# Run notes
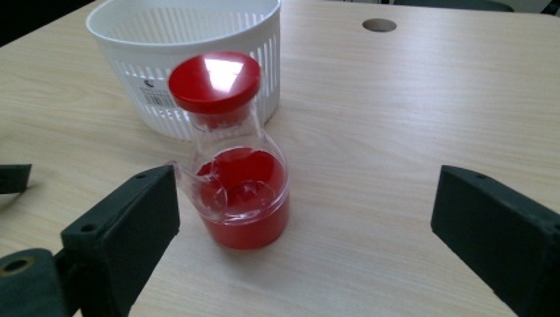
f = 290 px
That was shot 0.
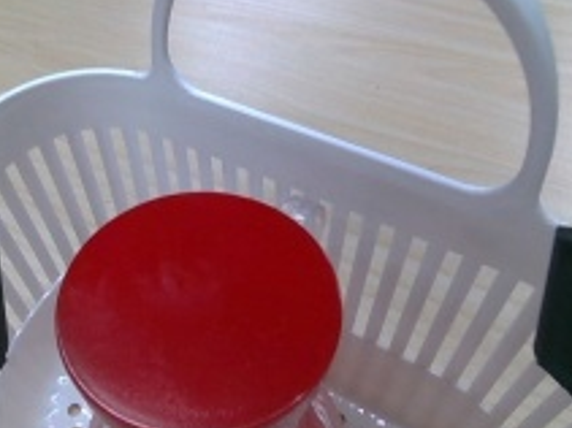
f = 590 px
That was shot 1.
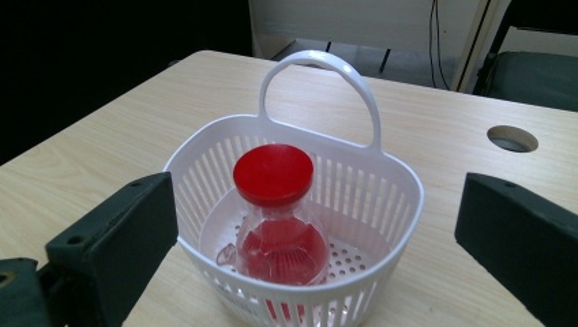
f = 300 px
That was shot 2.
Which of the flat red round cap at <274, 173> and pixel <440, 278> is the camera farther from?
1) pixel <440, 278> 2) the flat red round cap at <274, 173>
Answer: 1
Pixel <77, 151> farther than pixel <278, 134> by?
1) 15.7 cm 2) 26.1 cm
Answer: 1
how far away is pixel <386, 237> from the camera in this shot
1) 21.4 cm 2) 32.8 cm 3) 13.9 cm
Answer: 1
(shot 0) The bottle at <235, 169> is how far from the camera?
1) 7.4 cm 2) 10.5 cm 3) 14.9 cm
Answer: 3
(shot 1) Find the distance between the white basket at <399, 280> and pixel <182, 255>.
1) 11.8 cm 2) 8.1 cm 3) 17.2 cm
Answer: 2
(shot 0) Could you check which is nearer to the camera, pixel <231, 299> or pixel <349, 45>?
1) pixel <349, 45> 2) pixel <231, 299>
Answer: 2
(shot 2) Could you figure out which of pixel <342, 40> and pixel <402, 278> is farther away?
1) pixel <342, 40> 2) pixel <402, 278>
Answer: 1
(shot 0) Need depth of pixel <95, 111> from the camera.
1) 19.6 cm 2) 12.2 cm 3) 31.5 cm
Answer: 3
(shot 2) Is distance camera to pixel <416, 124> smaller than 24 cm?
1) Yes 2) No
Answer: 2
